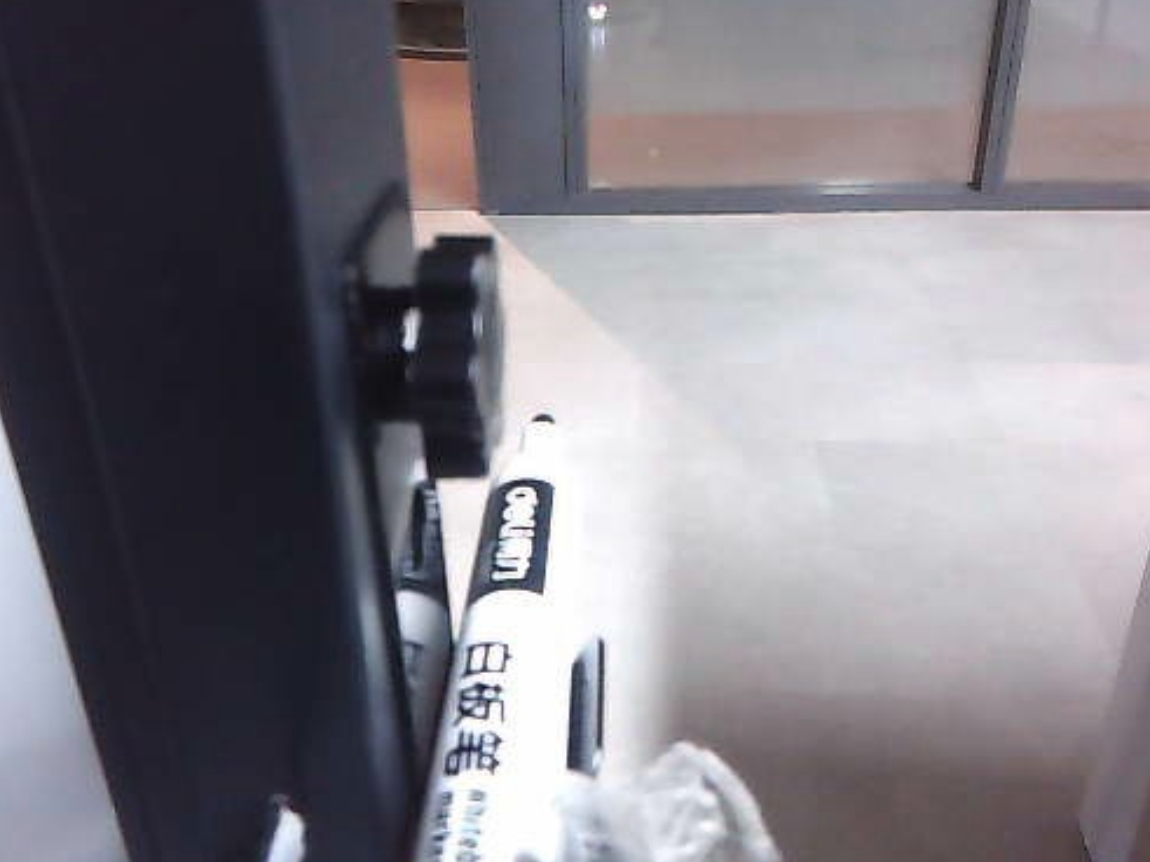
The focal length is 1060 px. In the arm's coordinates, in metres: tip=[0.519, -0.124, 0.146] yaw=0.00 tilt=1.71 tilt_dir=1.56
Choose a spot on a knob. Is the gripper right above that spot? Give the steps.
Knob: at (436, 352)
Where the gripper would land: (431, 811)
Error right in the image ≈ 0.003 m
Error up in the image ≈ 0.008 m
Image right, in the arm's axes = (cos(yaw), sin(yaw)) = (cos(0.00), sin(0.00)) = (1.000, 0.000)
Image up, in the arm's axes = (-sin(yaw), cos(yaw)) = (0.000, 1.000)
Move = error right × image right + error up × image up = 0.003 × (1.000, 0.000) + 0.008 × (0.000, 1.000) = (0.003, 0.008) m
Target = tip + move = (0.519, -0.124) + (0.003, 0.008) = (0.522, -0.116) m
Distance to move = √(0.003² + 0.008²) = 0.009 m
Lined up (within 0.02 m)? 0.009 < 0.02, so yes
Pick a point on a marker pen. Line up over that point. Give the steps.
Marker pen: at (490, 717)
Where the gripper would land: (431, 811)
Error right in the image ≈ 0.005 m
Error up in the image ≈ 0.014 m
Image right, in the arm's axes = (cos(yaw), sin(yaw)) = (cos(0.00), sin(0.00)) = (1.000, 0.000)
Image up, in the arm's axes = (-sin(yaw), cos(yaw)) = (0.000, 1.000)
Move = error right × image right + error up × image up = 0.005 × (1.000, 0.000) + 0.014 × (0.000, 1.000) = (0.005, 0.014) m
Target = tip + move = (0.519, -0.124) + (0.005, 0.014) = (0.524, -0.110) m
Distance to move = √(0.005² + 0.014²) = 0.015 m
Lined up before moving (within 0.02 m)? 0.015 < 0.02, so yes
